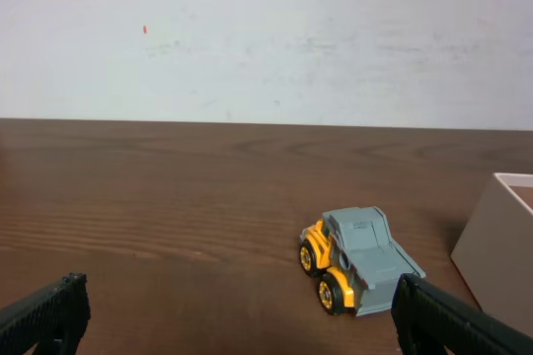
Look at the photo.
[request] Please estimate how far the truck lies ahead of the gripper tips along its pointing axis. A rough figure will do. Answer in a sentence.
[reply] The fingertips would come level with the truck after a forward move of 12 centimeters.
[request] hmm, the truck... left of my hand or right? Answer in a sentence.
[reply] To line up with the truck, the gripper must shift right.
